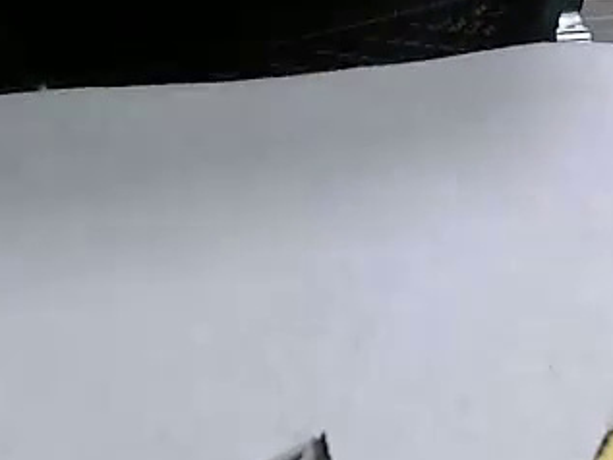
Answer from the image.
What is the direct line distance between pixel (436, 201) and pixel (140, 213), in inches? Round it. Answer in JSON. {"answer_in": 5}
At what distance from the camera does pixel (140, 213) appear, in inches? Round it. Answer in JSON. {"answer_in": 14}
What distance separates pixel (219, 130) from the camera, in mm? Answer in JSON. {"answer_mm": 377}
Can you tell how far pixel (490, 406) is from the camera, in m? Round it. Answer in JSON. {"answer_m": 0.29}
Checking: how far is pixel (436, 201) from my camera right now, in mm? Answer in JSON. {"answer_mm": 355}
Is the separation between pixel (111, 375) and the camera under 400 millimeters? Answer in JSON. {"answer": true}
